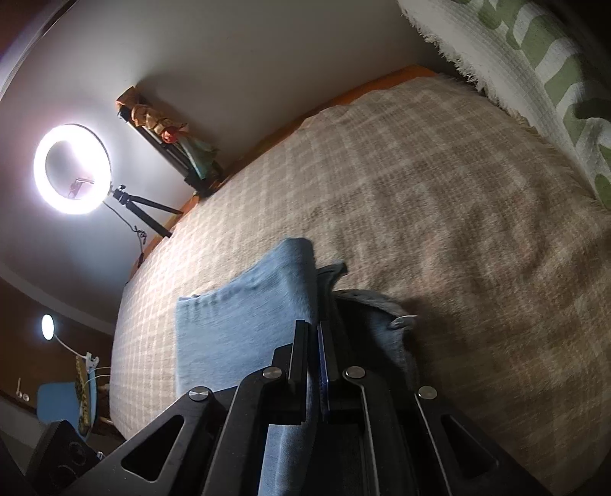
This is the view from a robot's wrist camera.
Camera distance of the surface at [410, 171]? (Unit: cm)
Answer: Roughly 21.9 cm.
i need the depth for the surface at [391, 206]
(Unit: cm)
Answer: The camera is 21.5 cm from the surface at [391, 206].
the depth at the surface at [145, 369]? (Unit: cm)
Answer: Roughly 35.0 cm from the viewpoint.
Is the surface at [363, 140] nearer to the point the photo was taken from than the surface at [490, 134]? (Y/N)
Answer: N.
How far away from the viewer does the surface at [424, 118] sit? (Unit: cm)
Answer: Approximately 24.2 cm.
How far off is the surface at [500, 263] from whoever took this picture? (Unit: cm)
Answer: Somewhere near 13.4 cm.
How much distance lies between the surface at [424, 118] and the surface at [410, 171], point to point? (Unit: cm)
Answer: About 10.7 cm.
